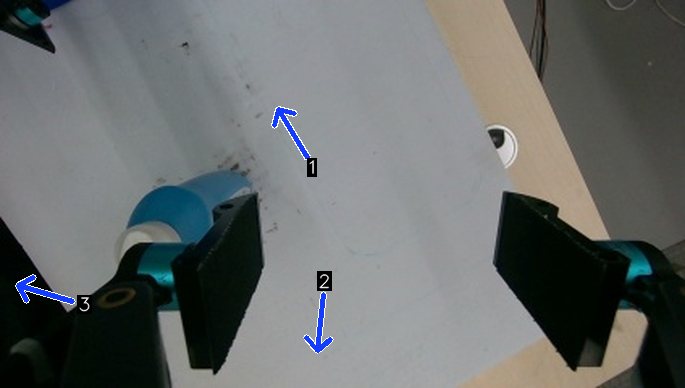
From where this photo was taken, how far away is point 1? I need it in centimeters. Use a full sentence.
The camera sees point 1 at a depth of 37.6cm.
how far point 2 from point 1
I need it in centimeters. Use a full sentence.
The vector from point 2 to point 1 has a length of 27.7cm.
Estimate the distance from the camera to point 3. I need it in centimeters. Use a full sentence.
From where the picture was taken, point 3 is about 38.5cm away.
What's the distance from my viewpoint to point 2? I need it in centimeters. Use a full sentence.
The picture puts point 2 at a depth of 40.7cm.
